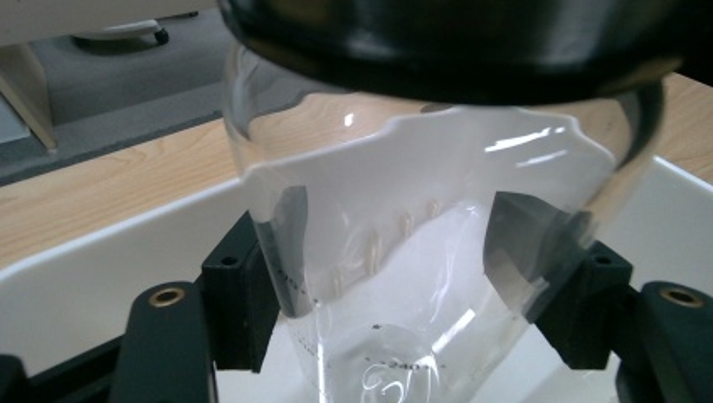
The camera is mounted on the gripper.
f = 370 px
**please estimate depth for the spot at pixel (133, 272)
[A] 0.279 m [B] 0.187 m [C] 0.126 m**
C

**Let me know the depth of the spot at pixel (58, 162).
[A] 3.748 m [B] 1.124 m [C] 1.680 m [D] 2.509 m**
B

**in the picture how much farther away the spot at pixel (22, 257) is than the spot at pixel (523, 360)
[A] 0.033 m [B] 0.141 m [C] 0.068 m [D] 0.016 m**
A

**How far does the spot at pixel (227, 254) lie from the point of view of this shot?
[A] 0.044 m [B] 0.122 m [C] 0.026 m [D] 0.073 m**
D

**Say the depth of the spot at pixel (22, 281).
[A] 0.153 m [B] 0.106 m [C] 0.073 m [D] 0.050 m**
B

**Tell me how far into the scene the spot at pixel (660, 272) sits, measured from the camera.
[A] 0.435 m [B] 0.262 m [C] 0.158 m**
C

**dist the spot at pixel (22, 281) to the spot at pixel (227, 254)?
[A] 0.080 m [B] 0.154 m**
A

